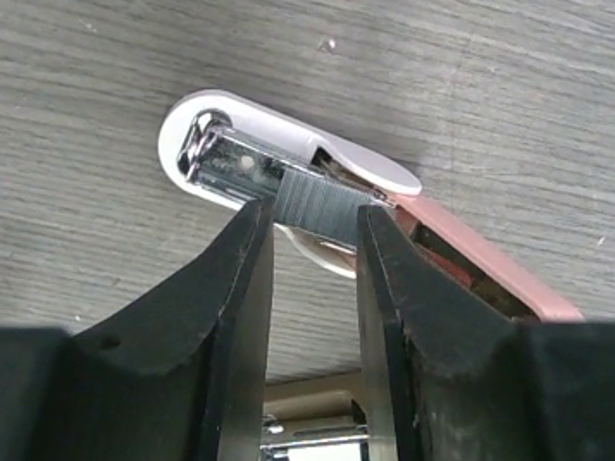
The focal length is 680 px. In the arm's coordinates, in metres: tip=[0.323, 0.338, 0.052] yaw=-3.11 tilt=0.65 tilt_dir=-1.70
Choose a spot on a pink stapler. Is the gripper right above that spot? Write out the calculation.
Pink stapler: pixel (233, 152)
Spot straight below the gripper: (307, 195)
Offset right in the picture ≈ -0.018 m
Offset up in the picture ≈ 0.010 m
Picture right, in the arm's axes = (cos(yaw), sin(yaw)) = (cos(-3.11), sin(-3.11)) = (-1.000, -0.032)
Picture up, in the arm's axes = (-sin(yaw), cos(yaw)) = (0.032, -1.000)
Move = offset right * picture right + offset up * picture up = -0.018 * (-1.000, -0.032) + 0.010 * (0.032, -1.000) = (0.018, -0.009) m
New position = tip + move = (0.323, 0.338) + (0.018, -0.009) = (0.341, 0.329) m
Length of the move = sqrt(0.018^2 + (-0.009)^2) = 0.02012 m
Lined up (within 0.02 m)? 0.02012 >= 0.02, so no
